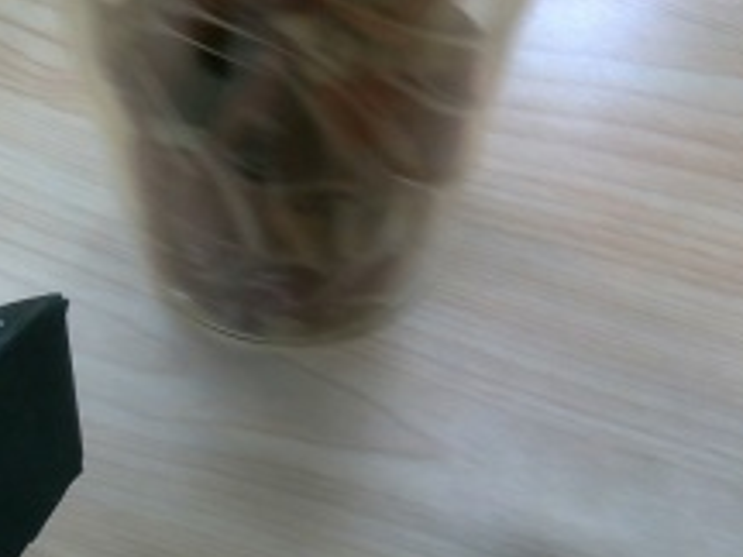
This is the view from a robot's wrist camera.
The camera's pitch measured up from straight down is 30°.
